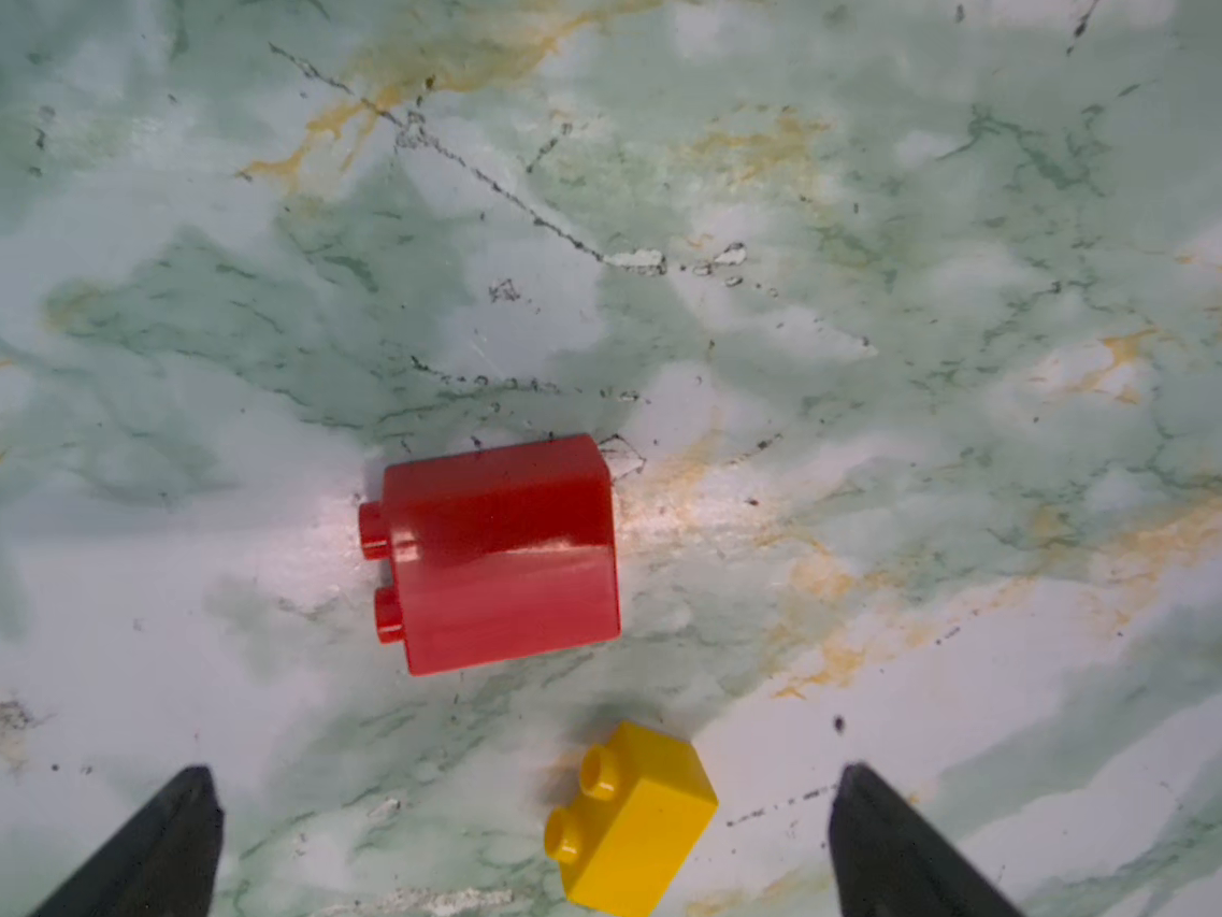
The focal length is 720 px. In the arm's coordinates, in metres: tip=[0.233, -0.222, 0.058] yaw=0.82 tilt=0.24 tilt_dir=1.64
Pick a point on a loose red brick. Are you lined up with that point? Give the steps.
Loose red brick: pixel (501, 552)
Going straight down, the gripper lands at: (480, 642)
Offset right in the image: about 0.004 m
Offset up in the image: about 0.016 m
Image right, in the arm's axes = (cos(yaw), sin(yaw)) = (cos(0.82), sin(0.82)) = (0.682, 0.731)
Image up, in the arm's axes = (-sin(yaw), cos(yaw)) = (-0.731, 0.682)
Move = offset right * image right + offset up * image up = 0.004 * (0.682, 0.731) + 0.016 * (-0.731, 0.682) = (-0.009, 0.014) m
New position = tip + move = (0.233, -0.222) + (-0.009, 0.014) = (0.224, -0.208) m
Distance to move = sqrt((-0.009)^2 + 0.014^2) = 0.017 m
Lined up (within 0.02 m)? 0.017 < 0.02, so yes
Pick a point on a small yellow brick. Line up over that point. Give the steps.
Small yellow brick: pixel (633, 836)
Going straight down, the gripper lands at: (480, 642)
Offset right in the image: about 0.030 m
Offset up in the image: about -0.046 m
Image right, in the arm's axes = (cos(yaw), sin(yaw)) = (cos(0.82), sin(0.82)) = (0.682, 0.731)
Image up, in the arm's axes = (-sin(yaw), cos(yaw)) = (-0.731, 0.682)
Move = offset right * image right + offset up * image up = 0.030 * (0.682, 0.731) + (-0.046) * (-0.731, 0.682) = (0.054, -0.009) m
New position = tip + move = (0.233, -0.222) + (0.054, -0.009) = (0.287, -0.231) m
Distance to move = sqrt(0.054^2 + (-0.009)^2) = 0.055 m
Already lined up (within 0.02 m)? 0.055 >= 0.02, so no
